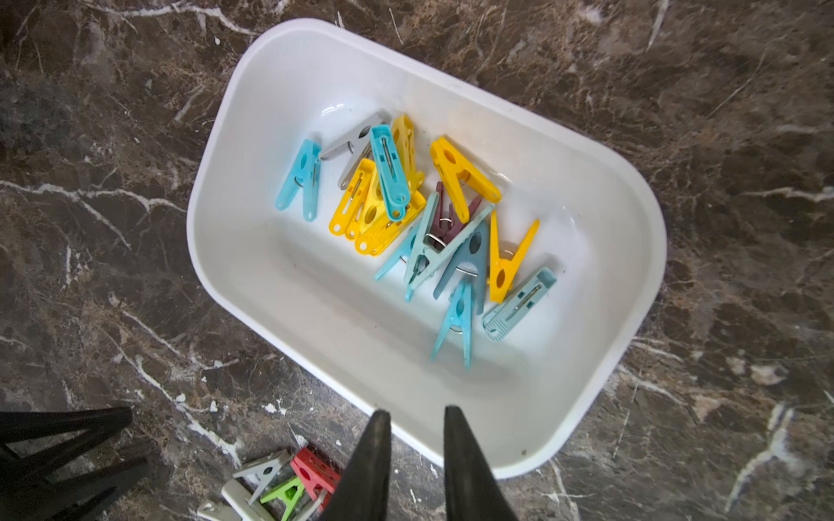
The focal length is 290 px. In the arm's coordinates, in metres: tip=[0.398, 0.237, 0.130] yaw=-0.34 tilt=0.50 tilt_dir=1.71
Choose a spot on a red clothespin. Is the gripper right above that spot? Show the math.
Red clothespin: pixel (319, 478)
Going straight down, the gripper lands at: (457, 331)
Gap right in the image ≈ -0.106 m
Gap up in the image ≈ -0.116 m
Image right, in the arm's axes = (cos(yaw), sin(yaw)) = (cos(-0.34), sin(-0.34)) = (0.943, -0.333)
Image up, in the arm's axes = (-sin(yaw), cos(yaw)) = (0.333, 0.943)
Move = gap right · image right + gap up · image up = -0.106 · (0.943, -0.333) + (-0.116) · (0.333, 0.943) = (-0.139, -0.074) m
New position = tip + move = (0.398, 0.237) + (-0.139, -0.074) = (0.259, 0.163) m
Length of the move = √((-0.139)² + (-0.074)²) = 0.157 m
Lined up (within 0.02 m)? 0.157 ≥ 0.02, so no
